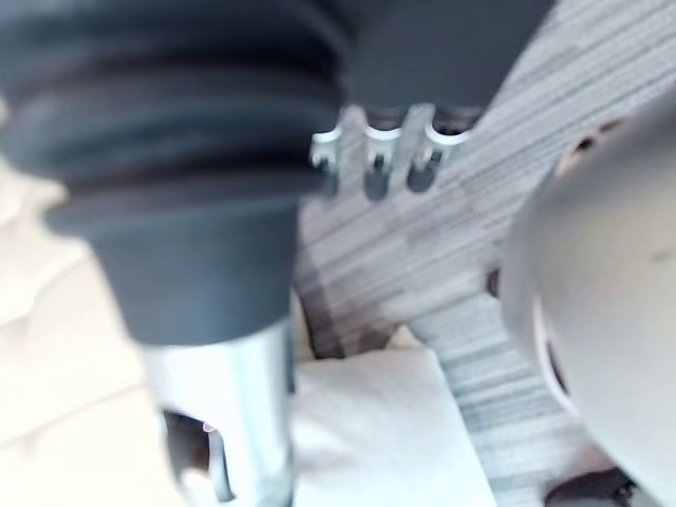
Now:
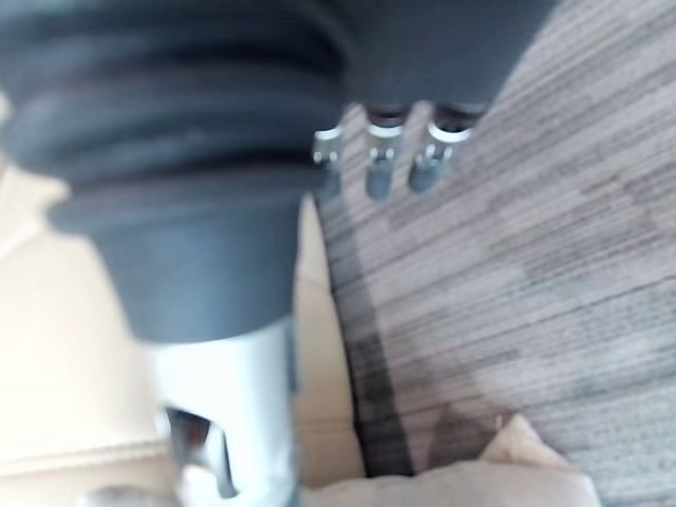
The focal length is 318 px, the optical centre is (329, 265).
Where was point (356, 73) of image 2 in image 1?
on the gripper
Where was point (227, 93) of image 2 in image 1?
on the gripper
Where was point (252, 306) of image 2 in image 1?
on the gripper
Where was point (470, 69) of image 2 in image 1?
on the gripper
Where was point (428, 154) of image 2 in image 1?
on the gripper
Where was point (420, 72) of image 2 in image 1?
on the gripper
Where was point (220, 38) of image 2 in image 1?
on the gripper
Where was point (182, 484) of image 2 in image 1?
on the gripper
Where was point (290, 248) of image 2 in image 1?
on the gripper
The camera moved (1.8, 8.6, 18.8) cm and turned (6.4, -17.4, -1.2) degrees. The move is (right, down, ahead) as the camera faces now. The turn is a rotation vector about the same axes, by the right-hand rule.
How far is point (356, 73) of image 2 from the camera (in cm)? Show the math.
Same point in image 1: it moves with the camera, so can't triangulate
Estimated depth ≈ 6.6 cm
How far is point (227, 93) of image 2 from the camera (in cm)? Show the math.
Same point in image 1: it moves with the camera, so can't triangulate
Estimated depth ≈ 4.5 cm
